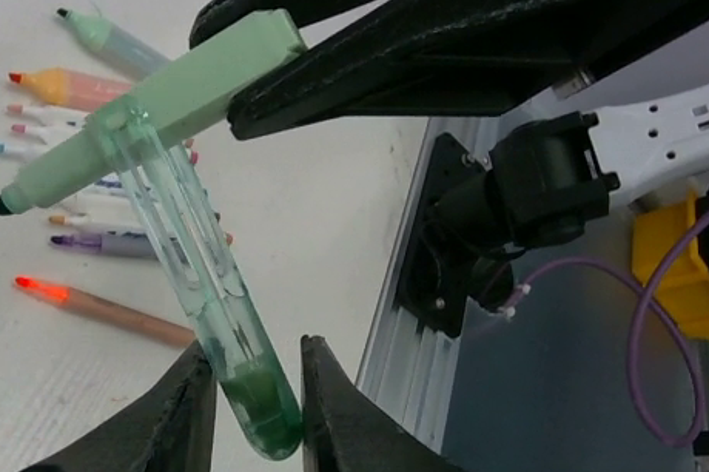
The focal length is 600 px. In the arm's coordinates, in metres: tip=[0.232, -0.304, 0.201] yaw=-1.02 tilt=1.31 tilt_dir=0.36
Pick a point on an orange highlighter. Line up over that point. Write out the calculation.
Orange highlighter: at (60, 87)
Spot straight below the gripper: (47, 421)
Offset right in the picture ≈ -0.025 m, ignoring height (the point only appears right of the landing spot because of the viewpoint)
Offset up in the picture ≈ 0.179 m
Picture right, in the arm's axes = (cos(yaw), sin(yaw)) = (cos(-1.02), sin(-1.02)) = (0.523, -0.852)
Picture up, in the arm's axes = (-sin(yaw), cos(yaw)) = (0.852, 0.523)
Move = offset right × picture right + offset up × picture up = -0.025 × (0.523, -0.852) + 0.179 × (0.852, 0.523) = (0.139, 0.115) m
Target = tip + move = (0.232, -0.304) + (0.139, 0.115) = (0.371, -0.189) m
Distance to move = √(0.139² + 0.115²) = 0.180 m
Lined up before moving (within 0.02 m)? 0.180 ≥ 0.02, so no
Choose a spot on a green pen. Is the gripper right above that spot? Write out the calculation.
Green pen: at (97, 33)
Spot straight below the gripper: (47, 421)
Offset right in the picture ≈ -0.010 m, ignoring height (the point only appears right of the landing spot because of the viewpoint)
Offset up in the picture ≈ 0.227 m
Picture right, in the arm's axes = (cos(yaw), sin(yaw)) = (cos(-1.02), sin(-1.02)) = (0.523, -0.852)
Picture up, in the arm's axes = (-sin(yaw), cos(yaw)) = (0.852, 0.523)
Move = offset right × picture right + offset up × picture up = -0.010 × (0.523, -0.852) + 0.227 × (0.852, 0.523) = (0.188, 0.127) m
Target = tip + move = (0.232, -0.304) + (0.188, 0.127) = (0.420, -0.177) m
Distance to move = √(0.188² + 0.127²) = 0.227 m
Lined up (within 0.02 m)? 0.227 ≥ 0.02, so no
